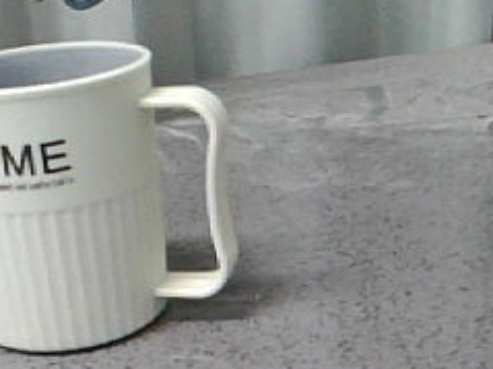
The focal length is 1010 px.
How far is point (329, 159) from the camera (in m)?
0.551
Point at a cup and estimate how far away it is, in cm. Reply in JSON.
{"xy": [54, 196], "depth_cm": 33.9}
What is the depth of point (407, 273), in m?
0.402
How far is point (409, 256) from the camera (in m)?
0.417
